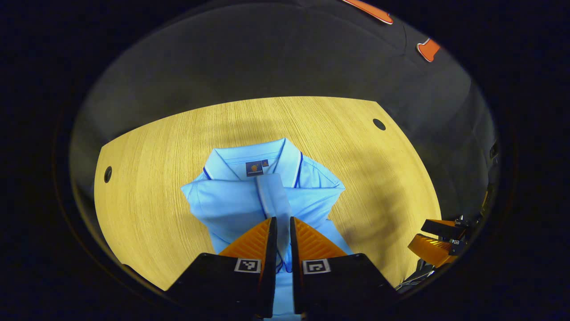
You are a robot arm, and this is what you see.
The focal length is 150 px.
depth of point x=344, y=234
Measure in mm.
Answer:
201 mm
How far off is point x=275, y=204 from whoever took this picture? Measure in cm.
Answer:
16.8 cm
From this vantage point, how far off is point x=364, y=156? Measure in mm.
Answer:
291 mm
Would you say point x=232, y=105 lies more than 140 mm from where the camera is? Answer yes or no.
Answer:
Yes
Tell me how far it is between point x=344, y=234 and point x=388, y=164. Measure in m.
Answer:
0.232 m
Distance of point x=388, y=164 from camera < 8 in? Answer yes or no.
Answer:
No
